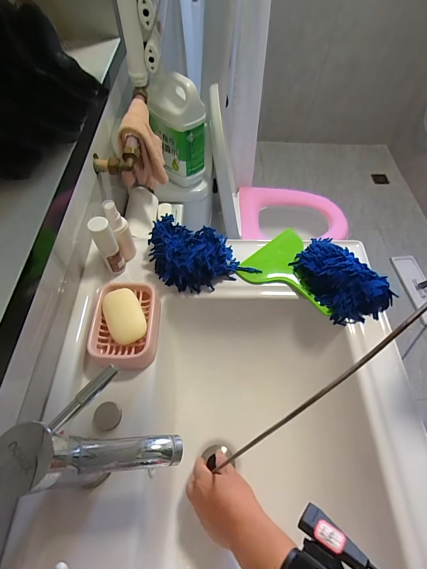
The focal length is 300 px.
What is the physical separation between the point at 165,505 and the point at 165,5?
1123mm

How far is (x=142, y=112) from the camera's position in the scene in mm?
559

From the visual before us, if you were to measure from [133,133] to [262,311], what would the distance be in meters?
0.390

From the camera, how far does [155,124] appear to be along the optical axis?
0.695 m

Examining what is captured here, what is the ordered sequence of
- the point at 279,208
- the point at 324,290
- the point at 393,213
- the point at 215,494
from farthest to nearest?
the point at 393,213
the point at 279,208
the point at 324,290
the point at 215,494

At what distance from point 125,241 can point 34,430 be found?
317 millimetres

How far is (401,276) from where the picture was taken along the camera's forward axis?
4.789ft

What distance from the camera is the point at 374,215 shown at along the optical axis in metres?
1.716

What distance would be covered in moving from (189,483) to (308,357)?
10.76 inches

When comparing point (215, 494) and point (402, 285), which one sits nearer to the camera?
point (215, 494)

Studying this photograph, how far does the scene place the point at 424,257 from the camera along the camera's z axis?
4.806ft

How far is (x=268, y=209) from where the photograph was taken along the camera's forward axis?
46.75 inches

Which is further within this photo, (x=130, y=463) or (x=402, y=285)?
(x=402, y=285)

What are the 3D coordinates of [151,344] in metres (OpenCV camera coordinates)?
(-0.087, 0.084, 0.417)

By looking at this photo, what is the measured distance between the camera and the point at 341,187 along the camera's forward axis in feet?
6.074

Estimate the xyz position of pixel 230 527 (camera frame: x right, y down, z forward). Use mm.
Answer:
(19, 280, 345)

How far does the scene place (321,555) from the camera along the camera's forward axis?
0.993ft

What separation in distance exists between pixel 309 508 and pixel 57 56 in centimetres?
47.0

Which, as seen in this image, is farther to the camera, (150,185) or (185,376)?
(150,185)

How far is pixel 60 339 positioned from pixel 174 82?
0.530 meters

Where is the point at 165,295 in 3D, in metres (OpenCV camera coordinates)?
(-0.079, 0.018, 0.491)

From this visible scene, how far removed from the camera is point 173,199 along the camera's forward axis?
788 mm

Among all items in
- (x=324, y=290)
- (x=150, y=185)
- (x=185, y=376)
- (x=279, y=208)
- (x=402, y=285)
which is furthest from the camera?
(x=402, y=285)
